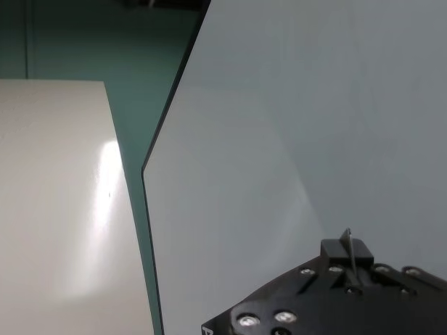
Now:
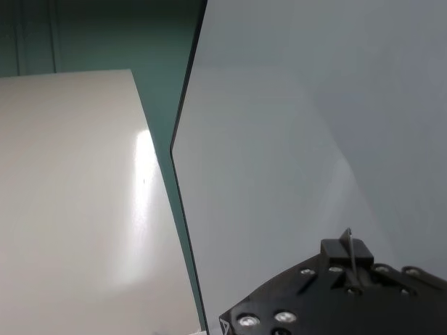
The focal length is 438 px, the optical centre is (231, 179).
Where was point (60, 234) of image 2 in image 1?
[19, 242]
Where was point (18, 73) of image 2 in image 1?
out of view
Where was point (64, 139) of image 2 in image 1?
[30, 146]
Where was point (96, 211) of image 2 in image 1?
[58, 221]
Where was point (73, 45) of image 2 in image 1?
[47, 52]
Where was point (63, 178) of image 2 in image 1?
[27, 185]
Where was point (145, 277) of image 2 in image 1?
[103, 291]
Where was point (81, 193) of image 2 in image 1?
[44, 202]
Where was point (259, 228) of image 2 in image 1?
[223, 258]
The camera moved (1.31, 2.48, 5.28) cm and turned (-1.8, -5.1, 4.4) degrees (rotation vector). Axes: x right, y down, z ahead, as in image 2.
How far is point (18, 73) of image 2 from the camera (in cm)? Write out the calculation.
Match in image 1: out of view, so can't triangulate
Estimated depth ≈ 171.6 cm
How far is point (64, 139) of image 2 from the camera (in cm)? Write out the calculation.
Match in image 1: (30, 146)
Lens distortion: small
With the camera's turn undone = (30, 146) rotated by (1.8, 5.1, -4.4) degrees = (73, 147)
Disparity in x = 73 - 64 = 9 px, too small to triangulate
Estimated depth ≈ 149.3 cm
